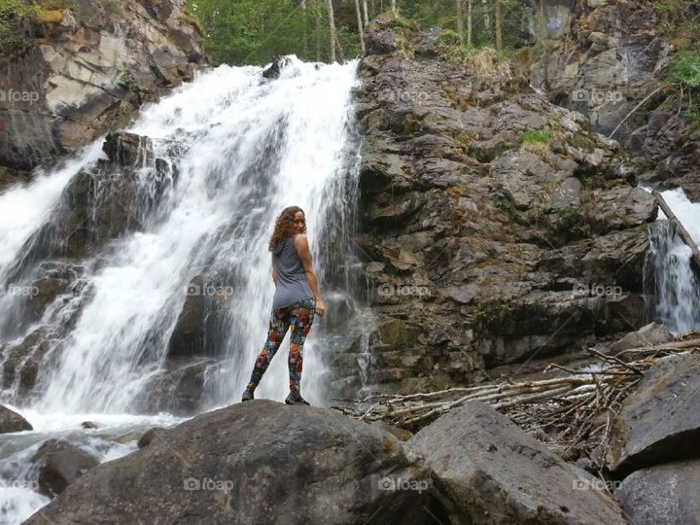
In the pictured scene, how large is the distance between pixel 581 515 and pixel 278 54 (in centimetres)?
2739

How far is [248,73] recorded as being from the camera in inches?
884

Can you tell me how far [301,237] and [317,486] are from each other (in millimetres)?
2332

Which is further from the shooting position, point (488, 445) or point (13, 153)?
point (13, 153)

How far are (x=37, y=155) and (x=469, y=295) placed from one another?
15239 millimetres

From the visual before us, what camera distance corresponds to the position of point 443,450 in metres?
4.27

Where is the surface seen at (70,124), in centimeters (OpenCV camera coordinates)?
(-880, -434, 1993)

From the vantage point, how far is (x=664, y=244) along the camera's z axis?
37.7 ft

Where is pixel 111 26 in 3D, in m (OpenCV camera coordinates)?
(-8.20, -8.13, 21.68)

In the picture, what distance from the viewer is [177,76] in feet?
74.8

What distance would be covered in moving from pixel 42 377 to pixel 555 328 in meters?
8.57

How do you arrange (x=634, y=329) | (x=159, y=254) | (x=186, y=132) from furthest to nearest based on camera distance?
(x=186, y=132), (x=159, y=254), (x=634, y=329)

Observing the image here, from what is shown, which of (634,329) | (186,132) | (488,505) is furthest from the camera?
(186,132)

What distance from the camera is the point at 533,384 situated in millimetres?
5797

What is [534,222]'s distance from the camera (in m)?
11.4

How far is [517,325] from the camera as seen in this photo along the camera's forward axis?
9.99 metres

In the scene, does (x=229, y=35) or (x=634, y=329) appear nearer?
(x=634, y=329)

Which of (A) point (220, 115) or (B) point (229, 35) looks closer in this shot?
(A) point (220, 115)

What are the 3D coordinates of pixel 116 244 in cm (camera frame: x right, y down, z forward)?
(-508, -39, 1372)

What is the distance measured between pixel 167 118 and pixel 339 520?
1819 cm

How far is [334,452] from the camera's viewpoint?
12.6 ft

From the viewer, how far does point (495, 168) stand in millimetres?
12323

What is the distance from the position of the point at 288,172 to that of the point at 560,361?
280 inches
